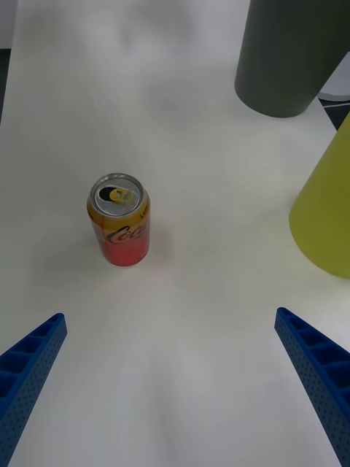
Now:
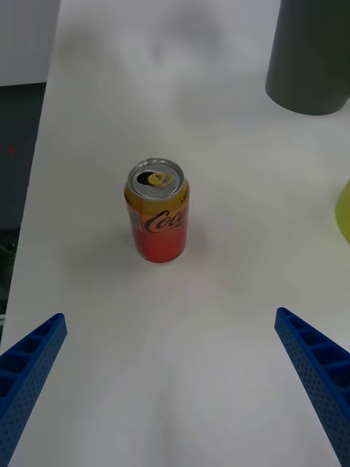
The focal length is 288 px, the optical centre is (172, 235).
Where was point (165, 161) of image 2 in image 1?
[126, 176]
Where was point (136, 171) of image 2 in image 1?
[98, 186]
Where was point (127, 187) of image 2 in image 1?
[90, 203]
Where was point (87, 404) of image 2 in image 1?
[54, 402]
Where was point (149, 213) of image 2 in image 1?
[110, 228]
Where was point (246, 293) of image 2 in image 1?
[203, 295]
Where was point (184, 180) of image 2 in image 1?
[144, 196]
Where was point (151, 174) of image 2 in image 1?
[112, 189]
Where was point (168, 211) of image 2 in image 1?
[128, 227]
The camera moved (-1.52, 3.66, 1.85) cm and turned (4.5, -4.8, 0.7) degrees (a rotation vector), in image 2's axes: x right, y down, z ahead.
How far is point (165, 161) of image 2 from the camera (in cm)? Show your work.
Same point in image 1: (126, 176)
Lens distortion: small
Corrected for the turn = (126, 176) rotated by (-4.5, 4.8, -0.7) degrees = (150, 200)
Parallax in y = 200 - 161 = 39 px
Pixels from centre = 200 - 235 = -35 px
Depth = (focal length * move down - pixels from centre * move ahead) / parallax = (288 * 3.66 - (-35) * 1.85) / 39 = (1054.08 - (-64.75)) / 39 = 1118.83 / 39 = 28.7 cm
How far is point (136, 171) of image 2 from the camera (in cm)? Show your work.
Same point in image 1: (98, 186)
Lens distortion: small
Corrected for the turn = (98, 186) rotated by (-4.5, 4.8, -0.7) degrees = (123, 210)
Parallax in y = 210 - 171 = 39 px
Pixels from centre = 210 - 235 = -25 px
Depth = (focal length * move down - pixels from centre * move ahead) / parallax = (288 * 3.66 - (-25) * 1.85) / 39 = (1054.08 - (-46.25)) / 39 = 1100.33 / 39 = 28.2 cm
